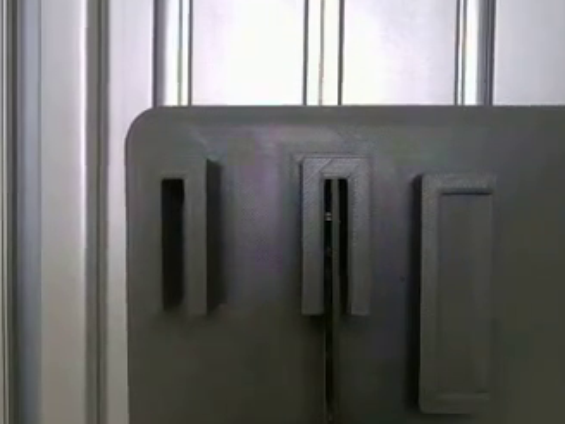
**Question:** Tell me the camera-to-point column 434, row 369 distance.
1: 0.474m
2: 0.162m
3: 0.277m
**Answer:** 2: 0.162m

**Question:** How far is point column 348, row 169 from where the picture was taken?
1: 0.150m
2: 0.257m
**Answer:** 1: 0.150m

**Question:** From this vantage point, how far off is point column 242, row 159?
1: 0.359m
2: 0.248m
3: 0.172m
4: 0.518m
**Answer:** 3: 0.172m

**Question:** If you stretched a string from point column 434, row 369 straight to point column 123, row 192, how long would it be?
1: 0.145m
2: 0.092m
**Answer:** 2: 0.092m

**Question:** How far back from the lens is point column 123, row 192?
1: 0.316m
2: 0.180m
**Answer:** 2: 0.180m

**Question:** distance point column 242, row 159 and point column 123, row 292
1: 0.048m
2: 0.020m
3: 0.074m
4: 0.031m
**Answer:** 1: 0.048m

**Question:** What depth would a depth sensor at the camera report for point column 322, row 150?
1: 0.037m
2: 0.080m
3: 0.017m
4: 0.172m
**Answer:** 4: 0.172m

